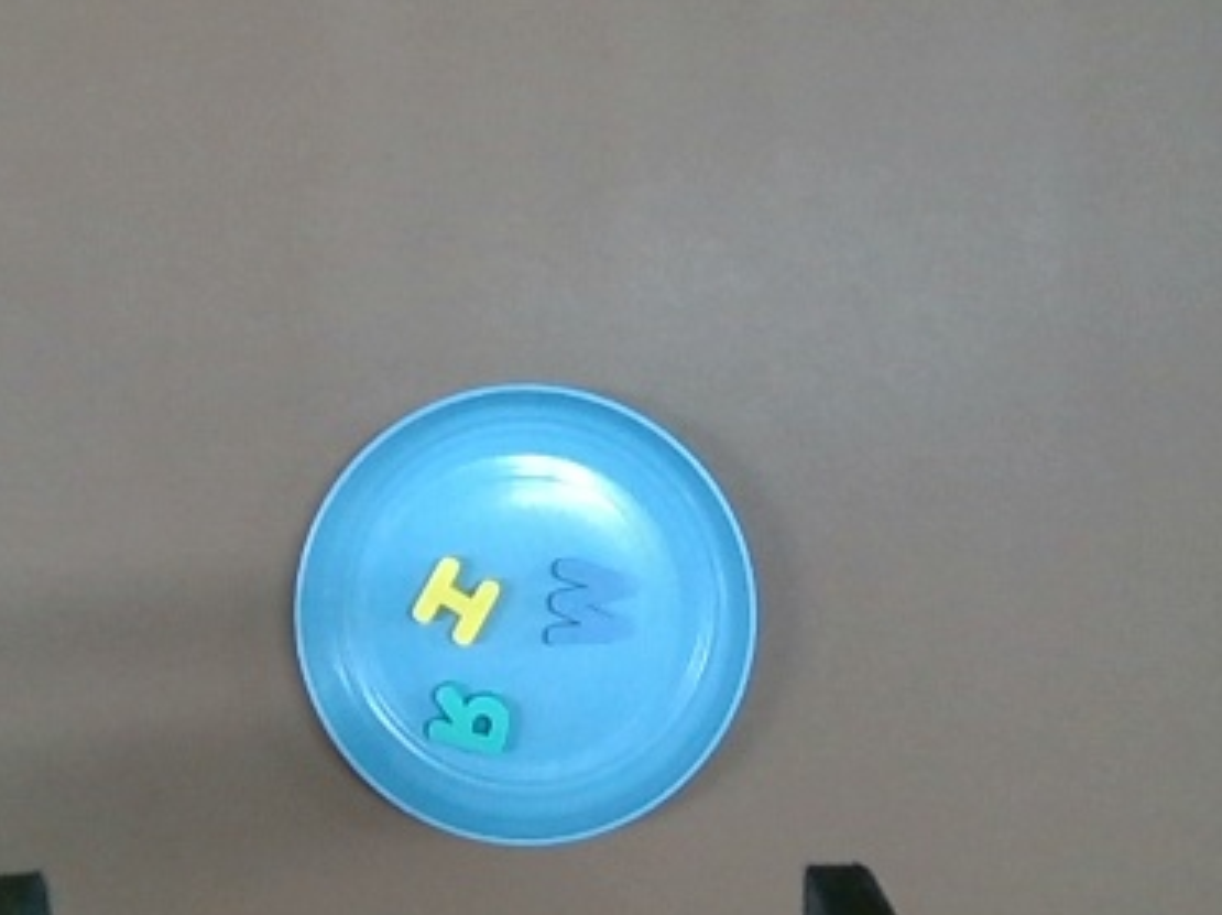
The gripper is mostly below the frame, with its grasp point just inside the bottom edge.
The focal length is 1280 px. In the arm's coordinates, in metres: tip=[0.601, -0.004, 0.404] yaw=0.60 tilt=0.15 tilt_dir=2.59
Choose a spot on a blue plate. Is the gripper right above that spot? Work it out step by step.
Blue plate: at (526, 599)
Going straight down, the gripper lands at: (539, 572)
Error right in the picture ≈ -0.007 m
Error up in the picture ≈ -0.011 m
Picture right, in the arm's axes = (cos(yaw), sin(yaw)) = (cos(0.60), sin(0.60)) = (0.825, 0.565)
Picture up, in the arm's axes = (-sin(yaw), cos(yaw)) = (-0.565, 0.825)
Move = error right × picture right + error up × picture up = -0.007 × (0.825, 0.565) + (-0.011) × (-0.565, 0.825) = (0.000, -0.013) m
Goal = tip + move = (0.601, -0.004) + (0.000, -0.013) = (0.601, -0.017) m
Distance to move = √(0.000² + (-0.013)²) = 0.013 m
Lined up (within 0.02 m)? 0.013 < 0.02, so yes
